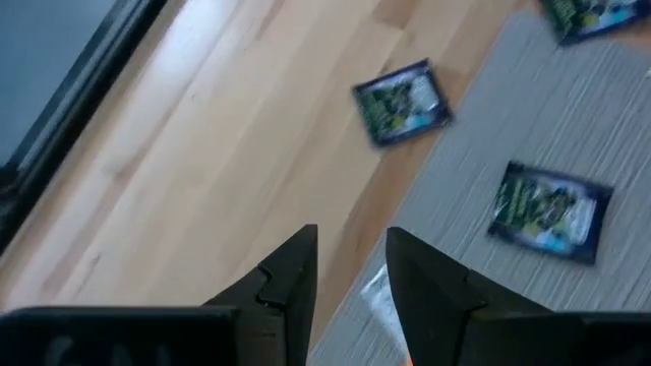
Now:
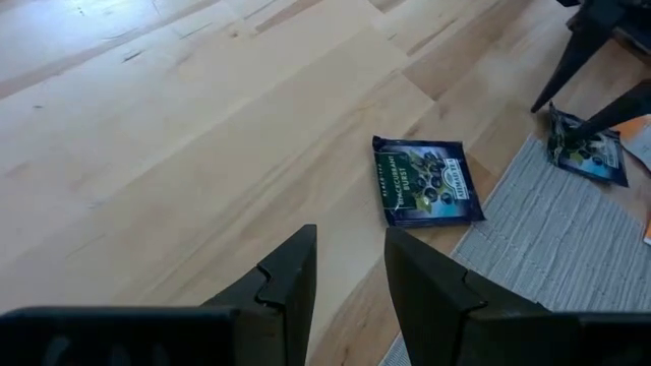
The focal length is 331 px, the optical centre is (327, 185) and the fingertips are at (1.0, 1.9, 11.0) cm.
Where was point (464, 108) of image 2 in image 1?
[432, 24]
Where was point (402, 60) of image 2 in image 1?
[368, 5]
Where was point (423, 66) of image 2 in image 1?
[388, 1]
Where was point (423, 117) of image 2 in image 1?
[394, 50]
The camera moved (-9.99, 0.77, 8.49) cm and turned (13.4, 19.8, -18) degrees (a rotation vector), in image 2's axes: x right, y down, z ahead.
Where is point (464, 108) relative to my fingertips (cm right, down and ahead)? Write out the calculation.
Match in image 1: (432, 24)
Lens distortion: small
With the camera's turn undone = (432, 24) rotated by (-13.4, -19.8, 18) degrees = (340, 135)
Shift in x = 340 - 464 = -124 px
Pixels from centre = 340 - 327 = 13 px
Depth = (focal length * move right - pixels from centre * move ahead) / shift = (331 * (-9.99) - 13 * 8.49) / (-124) = (-3306.69 - 110.37) / (-124) = -3417.06 / (-124) = 27.6 cm
Right of the camera = (x - centre x) * depth / focal length = (464 - 327) * 27.6 / 331 = 11.4 cm
Down from the camera = (y - centre y) * depth / focal length = (108 - 185) * 27.6 / 331 = -6.4 cm
From the fingertips = (right, down, depth) - fingertips = (11.4, -6.4, 27.6) - (1.0, 1.9, 11.0) = (10.4, -8.3, 16.6) cm
Would closing now pinch that exact spot? no
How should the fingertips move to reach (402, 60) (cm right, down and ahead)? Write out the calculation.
Match in image 1: (368, 5)
Lens distortion: small
With the camera's turn undone = (368, 5) rotated by (-13.4, -19.8, 18) degrees = (293, 98)
Shift in x = 293 - 402 = -109 px
Pixels from centre = 293 - 327 = -34 px
Depth = (focal length * move right - pixels from centre * move ahead) / shift = (331 * (-9.99) - (-34) * 8.49) / (-109) = (-3306.69 - (-288.66)) / (-109) = -3018.03 / (-109) = 27.7 cm
Right of the camera = (x - centre x) * depth / focal length = (402 - 327) * 27.7 / 331 = 6.3 cm
Down from the camera = (y - centre y) * depth / focal length = (60 - 185) * 27.7 / 331 = -10.5 cm
From the fingertips = (right, down, depth) - fingertips = (6.3, -10.5, 27.7) - (1.0, 1.9, 11.0) = (5.3, -12.4, 16.7) cm
Would closing now pinch that exact spot? no
